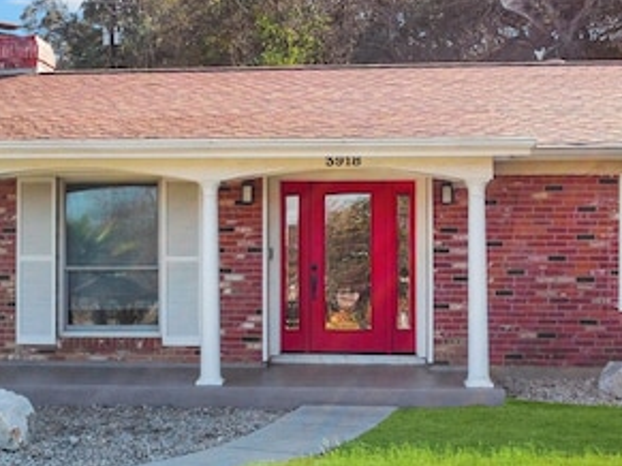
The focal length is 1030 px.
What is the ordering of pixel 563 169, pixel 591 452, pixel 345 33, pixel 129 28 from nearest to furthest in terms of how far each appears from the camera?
1. pixel 591 452
2. pixel 563 169
3. pixel 345 33
4. pixel 129 28

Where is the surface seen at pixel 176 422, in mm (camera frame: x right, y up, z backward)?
(-1177, -1652, -8963)

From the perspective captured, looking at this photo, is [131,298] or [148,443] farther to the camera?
[131,298]

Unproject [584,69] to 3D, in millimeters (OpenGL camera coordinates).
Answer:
(3692, 2212, -14241)

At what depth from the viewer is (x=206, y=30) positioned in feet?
105

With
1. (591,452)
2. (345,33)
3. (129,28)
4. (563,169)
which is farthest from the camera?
(129,28)

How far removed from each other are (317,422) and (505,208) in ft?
12.3

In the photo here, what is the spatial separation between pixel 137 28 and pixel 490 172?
2753cm

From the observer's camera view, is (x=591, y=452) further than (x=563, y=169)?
No

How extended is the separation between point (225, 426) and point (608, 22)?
73.5ft

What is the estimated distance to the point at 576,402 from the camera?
9807 millimetres

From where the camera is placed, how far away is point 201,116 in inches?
440

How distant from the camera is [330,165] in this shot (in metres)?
10.0

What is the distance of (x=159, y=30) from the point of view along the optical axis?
33.5m

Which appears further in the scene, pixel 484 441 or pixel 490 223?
pixel 490 223

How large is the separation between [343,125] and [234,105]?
6.47 feet

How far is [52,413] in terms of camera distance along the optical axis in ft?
30.6

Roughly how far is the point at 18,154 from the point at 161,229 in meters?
2.09

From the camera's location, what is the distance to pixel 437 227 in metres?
11.4

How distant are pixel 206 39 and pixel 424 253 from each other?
71.4 feet

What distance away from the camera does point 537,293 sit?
11238mm

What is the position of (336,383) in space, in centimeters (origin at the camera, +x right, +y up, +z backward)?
(24, -146, -1001)

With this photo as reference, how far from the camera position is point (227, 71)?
14630mm
